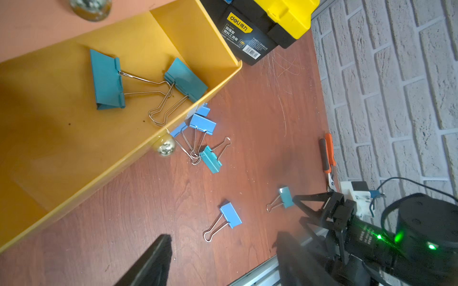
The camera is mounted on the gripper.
**Question:** If depth keying removed only the more distant of the blue clip at [105, 64] and the teal binder clip at [283, 191], would the teal binder clip at [283, 191] disappear from the picture? Answer in JSON.
**Answer:** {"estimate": "yes"}

**Question:** If the arm was aimed at the blue clip at [105, 64] but stopped at the teal binder clip at [283, 191], on which side of its target did it miss, left or right? Answer in JSON.
**Answer:** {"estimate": "right"}

**Question:** If the blue clip at [105, 64] were knocked directly away from the teal binder clip at [283, 191], would it slide toward the right or left edge of the picture? Answer in JSON.
**Answer:** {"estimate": "left"}

